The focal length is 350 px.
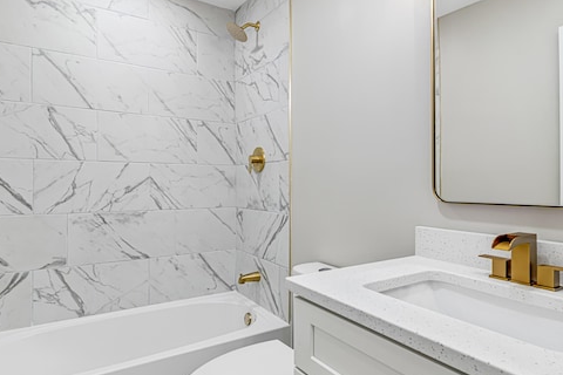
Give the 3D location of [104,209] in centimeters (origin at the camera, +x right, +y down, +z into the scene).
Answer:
(-108, 13, 216)

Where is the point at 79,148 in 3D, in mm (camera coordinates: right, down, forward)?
(-1194, -232, 2088)

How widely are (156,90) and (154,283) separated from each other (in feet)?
4.14

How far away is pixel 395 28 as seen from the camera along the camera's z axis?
1376 mm

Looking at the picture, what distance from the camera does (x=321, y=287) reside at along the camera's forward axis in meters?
0.87

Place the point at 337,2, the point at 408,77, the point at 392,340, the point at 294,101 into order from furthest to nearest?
the point at 294,101
the point at 337,2
the point at 408,77
the point at 392,340

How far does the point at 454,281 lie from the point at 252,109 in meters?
1.75

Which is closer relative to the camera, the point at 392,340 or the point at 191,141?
the point at 392,340

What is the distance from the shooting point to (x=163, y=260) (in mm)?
2351

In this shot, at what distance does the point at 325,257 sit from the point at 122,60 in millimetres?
1725

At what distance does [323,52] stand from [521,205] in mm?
1169

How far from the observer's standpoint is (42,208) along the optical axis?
6.55 ft

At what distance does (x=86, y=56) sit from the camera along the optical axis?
210 cm

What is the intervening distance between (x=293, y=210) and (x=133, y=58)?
1409mm

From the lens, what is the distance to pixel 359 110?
1561mm

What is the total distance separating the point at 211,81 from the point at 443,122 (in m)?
1.77

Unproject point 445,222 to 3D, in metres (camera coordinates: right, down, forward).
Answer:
(0.56, 0.12, 1.21)

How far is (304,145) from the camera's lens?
192cm

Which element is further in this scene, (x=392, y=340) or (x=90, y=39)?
(x=90, y=39)

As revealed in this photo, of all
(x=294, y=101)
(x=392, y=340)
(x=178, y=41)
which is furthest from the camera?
(x=178, y=41)

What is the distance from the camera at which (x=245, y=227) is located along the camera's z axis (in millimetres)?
2522

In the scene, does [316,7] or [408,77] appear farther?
[316,7]

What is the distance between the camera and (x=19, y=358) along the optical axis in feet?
6.04
